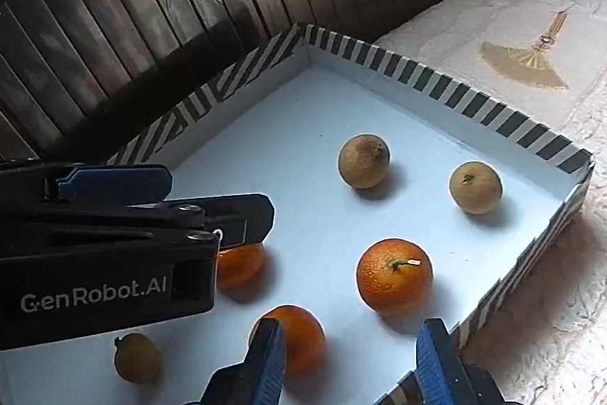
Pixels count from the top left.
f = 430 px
Find a stemmed orange and give the pixel.
=> column 395, row 276
